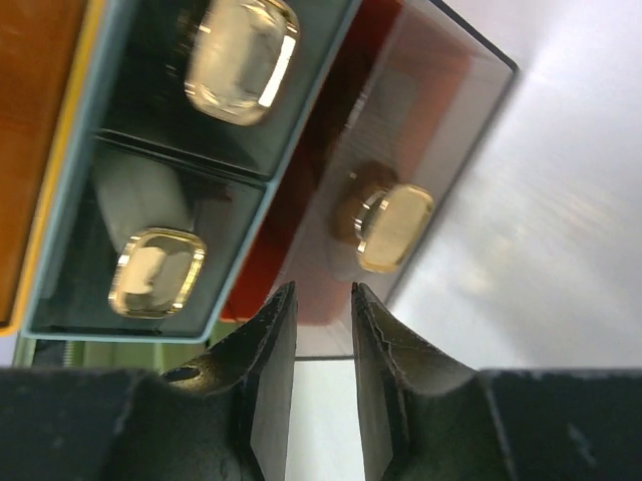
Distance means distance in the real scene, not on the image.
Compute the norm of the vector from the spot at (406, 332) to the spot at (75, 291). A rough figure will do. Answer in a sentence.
The distance from the spot at (406, 332) to the spot at (75, 291) is 125 mm.
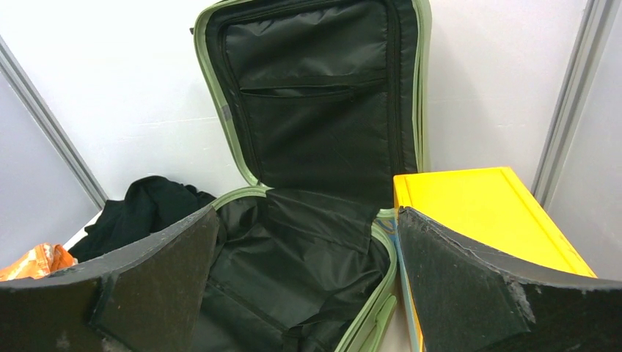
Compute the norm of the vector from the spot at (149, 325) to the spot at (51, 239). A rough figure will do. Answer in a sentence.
The distance from the spot at (149, 325) to the spot at (51, 239) is 1024 mm.
